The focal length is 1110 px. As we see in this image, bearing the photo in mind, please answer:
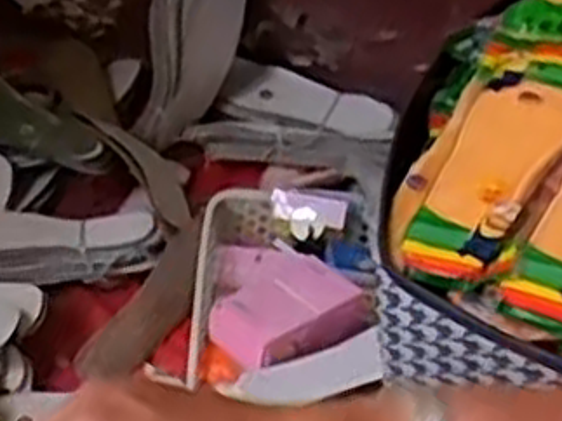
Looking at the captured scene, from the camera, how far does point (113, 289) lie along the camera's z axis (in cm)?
107.2

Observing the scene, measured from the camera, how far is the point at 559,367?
2.119 feet

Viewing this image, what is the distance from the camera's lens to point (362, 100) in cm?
122.8

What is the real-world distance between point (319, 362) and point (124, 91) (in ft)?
1.929

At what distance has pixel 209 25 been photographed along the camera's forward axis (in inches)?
46.68

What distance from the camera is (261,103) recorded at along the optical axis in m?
1.240

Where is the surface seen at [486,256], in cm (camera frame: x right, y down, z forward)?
(12.3, 2.9, 68.1)

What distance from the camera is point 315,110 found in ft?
4.103

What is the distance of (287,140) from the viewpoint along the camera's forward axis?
115.8 centimetres

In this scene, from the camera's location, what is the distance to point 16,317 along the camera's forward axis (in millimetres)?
981

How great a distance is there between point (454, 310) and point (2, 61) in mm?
839

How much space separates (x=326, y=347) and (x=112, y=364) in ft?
0.709

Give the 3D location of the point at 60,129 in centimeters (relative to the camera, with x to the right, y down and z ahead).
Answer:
(-22.3, -8.2, 111.7)

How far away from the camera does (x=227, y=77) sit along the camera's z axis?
4.050 feet

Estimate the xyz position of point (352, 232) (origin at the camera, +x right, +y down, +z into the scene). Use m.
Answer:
(0.065, 0.021, 1.027)
